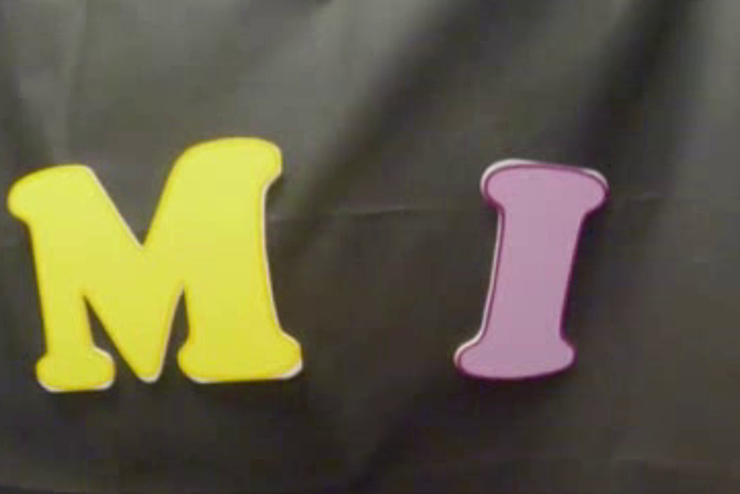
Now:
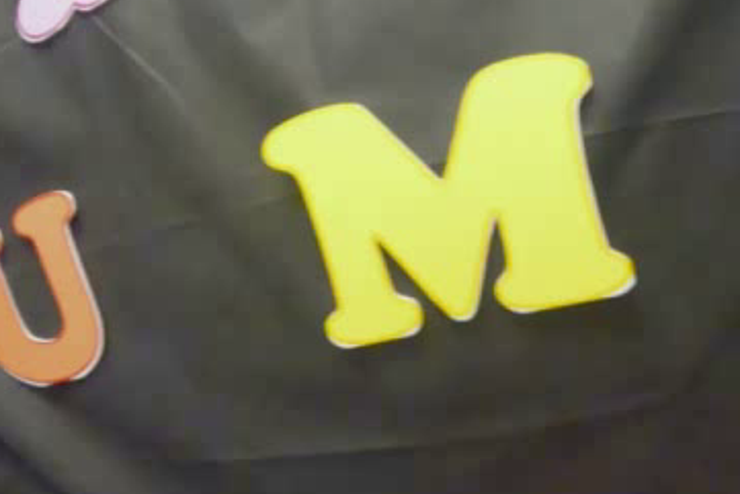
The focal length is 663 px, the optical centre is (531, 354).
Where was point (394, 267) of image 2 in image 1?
[96, 322]
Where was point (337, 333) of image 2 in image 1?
[45, 376]
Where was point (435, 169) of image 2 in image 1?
[139, 236]
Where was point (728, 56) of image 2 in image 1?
[428, 153]
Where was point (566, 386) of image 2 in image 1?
[233, 460]
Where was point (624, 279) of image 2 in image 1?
[292, 363]
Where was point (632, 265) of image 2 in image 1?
[300, 350]
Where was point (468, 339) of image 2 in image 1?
[155, 400]
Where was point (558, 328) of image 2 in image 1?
[235, 401]
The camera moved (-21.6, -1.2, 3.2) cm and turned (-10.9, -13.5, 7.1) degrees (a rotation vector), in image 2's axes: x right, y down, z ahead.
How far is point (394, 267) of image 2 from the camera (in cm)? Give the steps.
Same point in image 1: (96, 322)
Lens distortion: too large to triangulate
Estimated depth: about 73.1 cm
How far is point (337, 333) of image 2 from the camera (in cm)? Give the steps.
Same point in image 1: (45, 376)
Lens distortion: too large to triangulate
Estimated depth: about 76.2 cm
